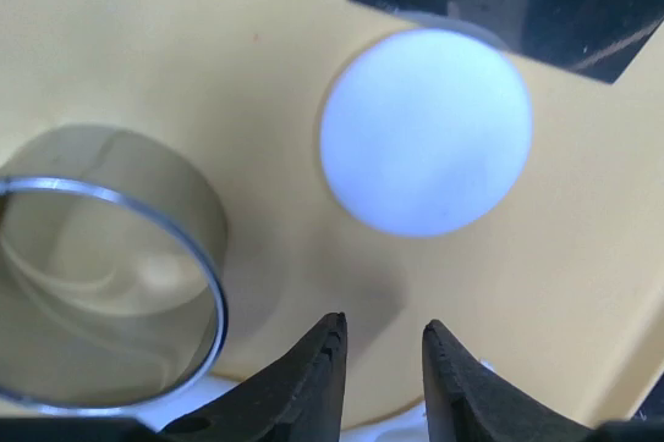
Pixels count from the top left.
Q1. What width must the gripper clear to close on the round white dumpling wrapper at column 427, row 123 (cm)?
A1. Around 5.3 centimetres, I'd say.

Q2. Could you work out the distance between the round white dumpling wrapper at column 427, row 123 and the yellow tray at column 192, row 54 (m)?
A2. Best guess: 0.055 metres.

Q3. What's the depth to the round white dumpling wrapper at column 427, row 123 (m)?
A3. It's 0.128 metres away.

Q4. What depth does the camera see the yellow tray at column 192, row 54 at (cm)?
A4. It's roughly 11.6 centimetres from the lens.

